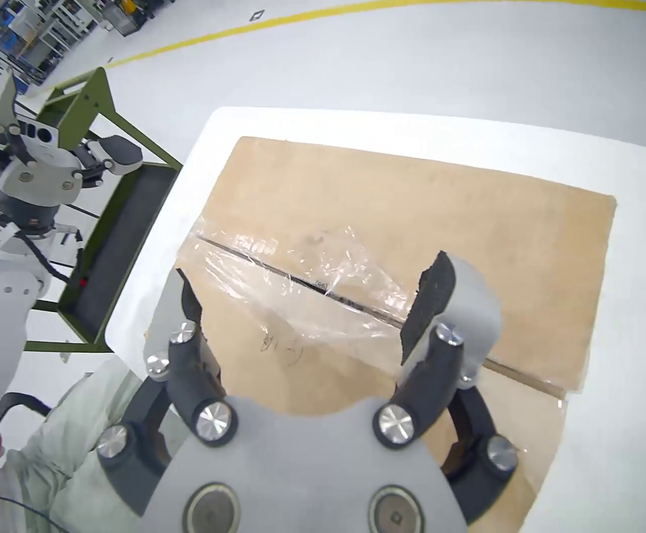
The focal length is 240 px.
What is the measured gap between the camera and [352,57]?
1.34m

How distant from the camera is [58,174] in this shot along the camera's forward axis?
234 mm

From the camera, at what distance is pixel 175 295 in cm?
9.6

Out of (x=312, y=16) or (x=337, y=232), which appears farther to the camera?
(x=312, y=16)

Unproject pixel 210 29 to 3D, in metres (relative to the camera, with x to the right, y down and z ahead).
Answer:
(-0.957, -2.126, 2.095)

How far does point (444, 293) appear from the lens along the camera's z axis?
0.268 ft

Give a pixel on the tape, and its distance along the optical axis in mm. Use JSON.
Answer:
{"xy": [308, 298], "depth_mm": 182}

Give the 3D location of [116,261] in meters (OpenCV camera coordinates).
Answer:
(-0.668, 0.016, 0.797)

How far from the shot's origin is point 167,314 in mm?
90

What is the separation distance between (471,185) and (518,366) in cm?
11.5

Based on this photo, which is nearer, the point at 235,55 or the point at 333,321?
the point at 333,321

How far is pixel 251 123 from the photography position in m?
0.51

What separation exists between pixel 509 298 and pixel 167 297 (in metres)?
0.18

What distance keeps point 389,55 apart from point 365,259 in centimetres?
159.6

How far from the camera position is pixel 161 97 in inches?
78.19

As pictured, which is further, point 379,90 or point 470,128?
point 379,90

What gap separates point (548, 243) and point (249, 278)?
21.0 centimetres

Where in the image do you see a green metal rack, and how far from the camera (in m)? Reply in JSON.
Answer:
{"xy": [138, 215], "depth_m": 0.835}

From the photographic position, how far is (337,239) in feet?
0.61
